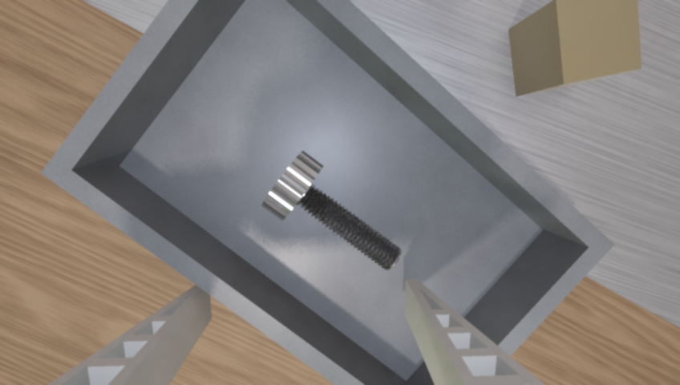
finger alignment to the cube @ x=574, y=44 - Right: 10 centimetres and up: 11 centimetres
Own-frame vertical TCP shift toward the bolt @ x=327, y=211 - Up
depth of the cube @ x=574, y=44 - 12 centimetres
planar end effector move to the tray @ x=381, y=156 - Right: 3 centimetres and up: 6 centimetres
point x=204, y=371 left or right of hand - Left
